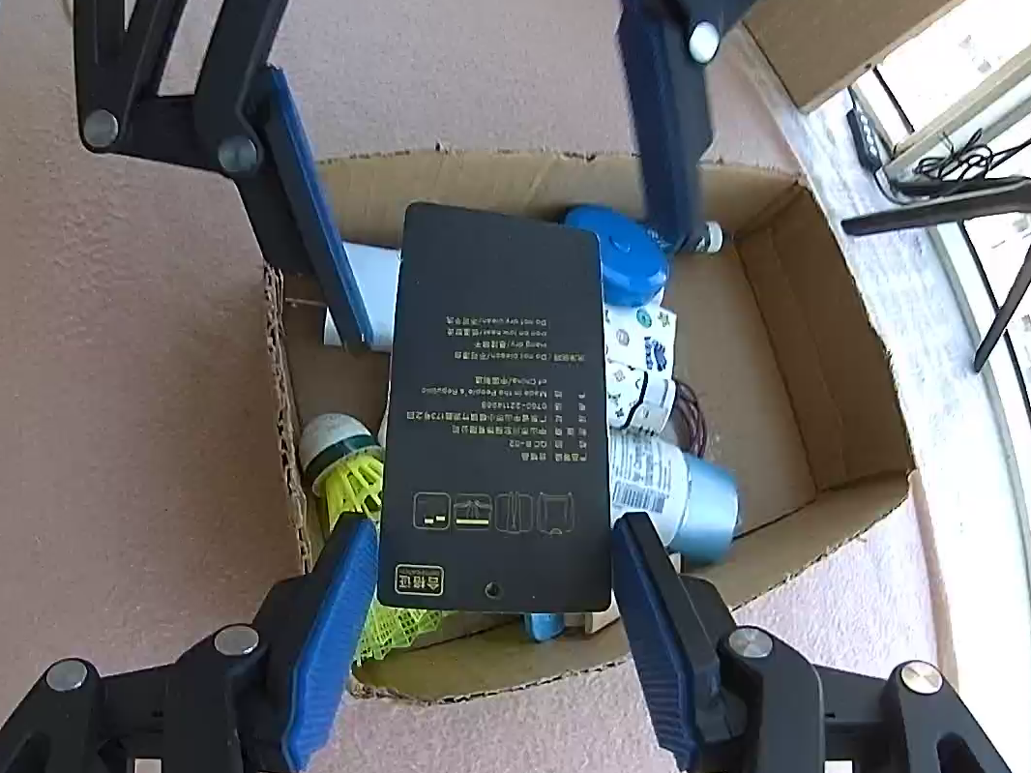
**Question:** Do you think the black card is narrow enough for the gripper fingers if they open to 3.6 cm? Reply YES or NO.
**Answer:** NO

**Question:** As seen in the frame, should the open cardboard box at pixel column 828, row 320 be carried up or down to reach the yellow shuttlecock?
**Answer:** Down

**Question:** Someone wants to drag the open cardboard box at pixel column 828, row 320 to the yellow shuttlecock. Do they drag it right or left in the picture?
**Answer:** Left

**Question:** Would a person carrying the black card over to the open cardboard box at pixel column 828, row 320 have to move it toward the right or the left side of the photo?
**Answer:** Right

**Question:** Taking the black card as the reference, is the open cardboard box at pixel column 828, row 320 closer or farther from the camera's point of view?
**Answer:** Farther

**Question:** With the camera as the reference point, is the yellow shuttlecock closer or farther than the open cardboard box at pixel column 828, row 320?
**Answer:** Closer

